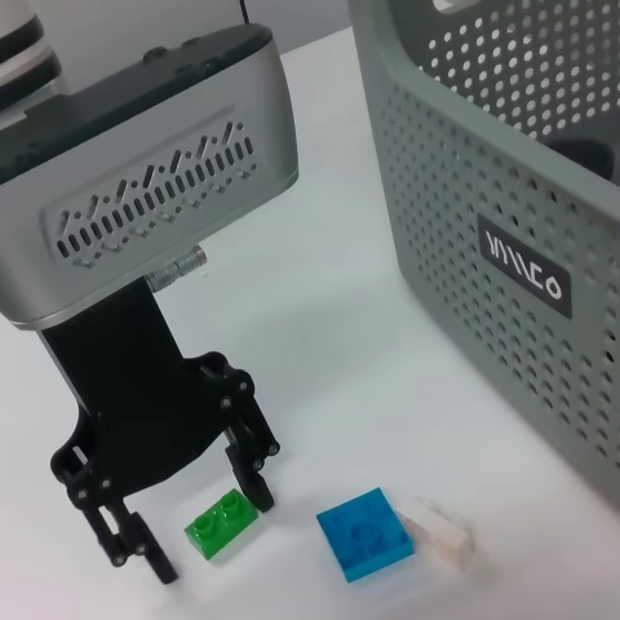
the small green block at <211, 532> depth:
35.3 centimetres.
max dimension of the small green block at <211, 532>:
3.2 centimetres.
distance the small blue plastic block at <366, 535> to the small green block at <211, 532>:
7.0 centimetres.
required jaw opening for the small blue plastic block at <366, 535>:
3.1 centimetres.
